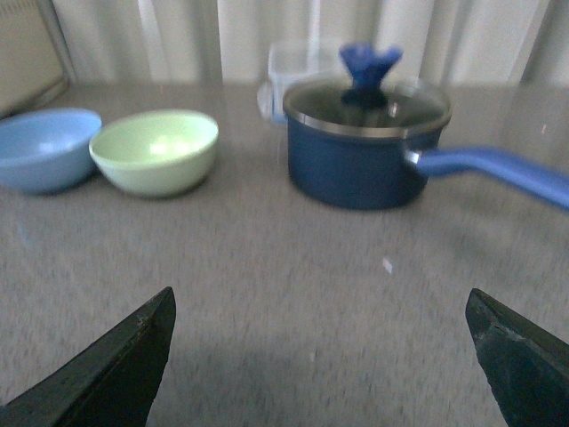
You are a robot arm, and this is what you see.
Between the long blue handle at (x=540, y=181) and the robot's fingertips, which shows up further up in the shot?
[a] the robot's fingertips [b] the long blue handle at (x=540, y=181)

[b] the long blue handle at (x=540, y=181)

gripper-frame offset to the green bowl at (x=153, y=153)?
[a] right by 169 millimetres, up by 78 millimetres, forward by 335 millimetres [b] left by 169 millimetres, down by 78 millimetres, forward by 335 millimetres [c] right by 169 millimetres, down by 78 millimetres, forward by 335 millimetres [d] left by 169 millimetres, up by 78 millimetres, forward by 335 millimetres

[b] left by 169 millimetres, down by 78 millimetres, forward by 335 millimetres

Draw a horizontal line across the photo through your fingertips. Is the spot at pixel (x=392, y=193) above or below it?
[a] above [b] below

[a] above

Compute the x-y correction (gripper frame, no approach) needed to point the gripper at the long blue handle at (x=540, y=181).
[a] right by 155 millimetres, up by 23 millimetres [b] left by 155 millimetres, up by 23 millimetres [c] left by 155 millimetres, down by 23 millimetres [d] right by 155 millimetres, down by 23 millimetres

[d] right by 155 millimetres, down by 23 millimetres

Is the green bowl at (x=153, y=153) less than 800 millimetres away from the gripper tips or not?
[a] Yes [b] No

[a] Yes

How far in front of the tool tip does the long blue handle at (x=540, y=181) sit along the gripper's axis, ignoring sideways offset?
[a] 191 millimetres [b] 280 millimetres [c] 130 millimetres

[c] 130 millimetres

